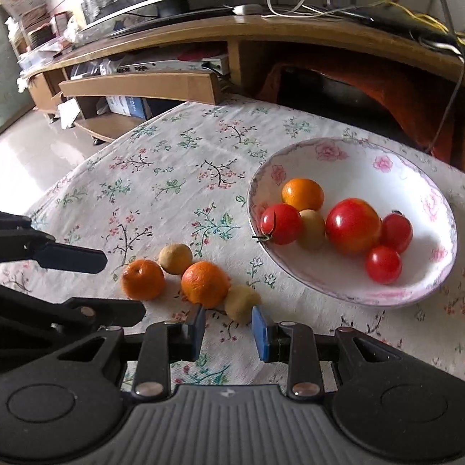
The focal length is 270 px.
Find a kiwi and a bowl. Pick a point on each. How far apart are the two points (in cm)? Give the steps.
Kiwi: at (240, 302), depth ~ 17.2 cm
Bowl: at (439, 264), depth ~ 15.2 cm
Difference in the image plane ~ 15.1 cm
Depth difference = 17.2 - 15.2 = 2.0 cm
Straight-line distance = sqrt(difference in the image plane**2 + depth difference**2) = sqrt(15.1**2 + 2.0**2) = 15.2 cm
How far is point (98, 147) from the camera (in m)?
0.94
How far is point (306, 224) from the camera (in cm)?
18.8
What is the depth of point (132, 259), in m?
0.23
